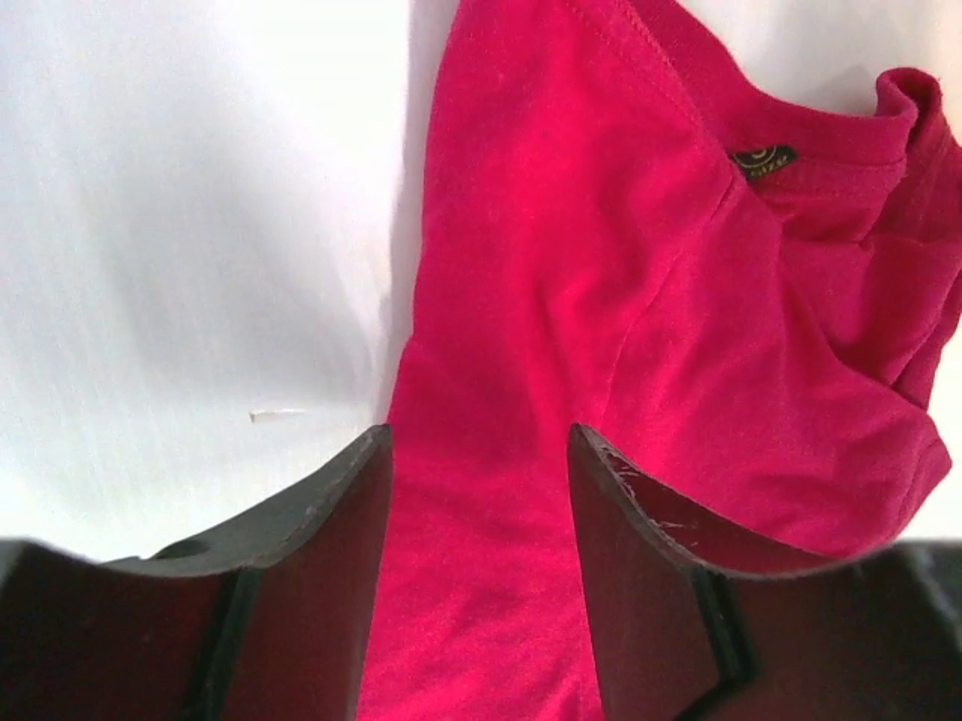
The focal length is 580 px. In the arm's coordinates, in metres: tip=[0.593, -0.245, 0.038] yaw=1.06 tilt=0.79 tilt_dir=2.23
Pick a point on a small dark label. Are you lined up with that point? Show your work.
Small dark label: pixel (756, 164)
Where the gripper would land if it went straight down: (472, 422)
Gap right in the image ≈ 0.086 m
Gap up in the image ≈ 0.070 m
Image right, in the arm's axes = (cos(yaw), sin(yaw)) = (cos(1.06), sin(1.06)) = (0.489, 0.872)
Image up, in the arm's axes = (-sin(yaw), cos(yaw)) = (-0.872, 0.489)
Move = gap right * image right + gap up * image up = 0.086 * (0.489, 0.872) + 0.070 * (-0.872, 0.489) = (-0.019, 0.109) m
Goal = tip + move = (0.593, -0.245) + (-0.019, 0.109) = (0.574, -0.136) m
Distance to move = sqrt((-0.019)^2 + 0.109^2) = 0.111 m
Lined up (within 0.02 m)? 0.111 >= 0.02, so no
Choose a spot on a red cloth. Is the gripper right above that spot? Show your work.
Red cloth: pixel (743, 331)
Where the gripper would land if it went straight down: (472, 422)
Gap right in the image ≈ 0.087 m
Gap up in the image ≈ 0.021 m
Image right, in the arm's axes = (cos(yaw), sin(yaw)) = (cos(1.06), sin(1.06)) = (0.489, 0.872)
Image up, in the arm's axes = (-sin(yaw), cos(yaw)) = (-0.872, 0.489)
Move = gap right * image right + gap up * image up = 0.087 * (0.489, 0.872) + 0.021 * (-0.872, 0.489) = (0.024, 0.086) m
Goal = tip + move = (0.593, -0.245) + (0.024, 0.086) = (0.617, -0.159) m
Distance to move = sqrt(0.024^2 + 0.086^2) = 0.089 m
Lined up (within 0.02 m)? 0.089 >= 0.02, so no
